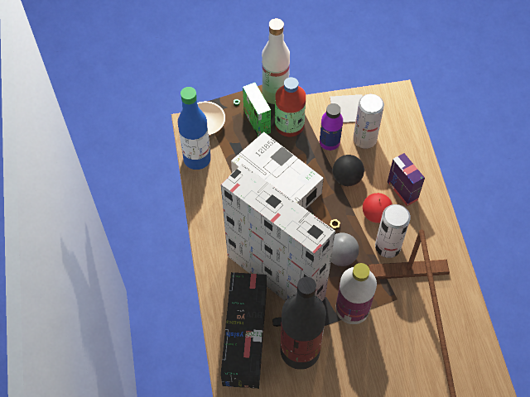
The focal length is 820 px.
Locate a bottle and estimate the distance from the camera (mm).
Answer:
(331, 127), 1727 mm

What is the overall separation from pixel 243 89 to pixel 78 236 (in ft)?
1.558

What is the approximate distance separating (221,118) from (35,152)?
0.519m

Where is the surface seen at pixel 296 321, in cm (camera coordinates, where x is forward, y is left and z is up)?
(137.7, -5.3, -20.6)

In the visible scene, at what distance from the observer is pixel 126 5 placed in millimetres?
3238

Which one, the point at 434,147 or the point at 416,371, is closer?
the point at 416,371

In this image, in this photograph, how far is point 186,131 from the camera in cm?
165.6

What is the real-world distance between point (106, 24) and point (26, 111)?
1886mm

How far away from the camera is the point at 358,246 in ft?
5.341

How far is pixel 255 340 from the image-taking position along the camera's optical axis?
1.509m

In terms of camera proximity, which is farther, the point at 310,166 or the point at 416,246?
the point at 310,166

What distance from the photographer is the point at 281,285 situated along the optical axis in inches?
61.99

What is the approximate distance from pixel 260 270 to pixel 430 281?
0.332 m

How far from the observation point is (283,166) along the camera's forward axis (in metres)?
1.703

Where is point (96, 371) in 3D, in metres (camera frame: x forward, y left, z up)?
(1.720, 0.352, -0.362)

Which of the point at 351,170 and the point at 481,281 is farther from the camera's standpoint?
the point at 481,281

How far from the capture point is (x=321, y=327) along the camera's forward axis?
1403mm

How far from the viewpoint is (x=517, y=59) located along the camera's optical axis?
3098 mm
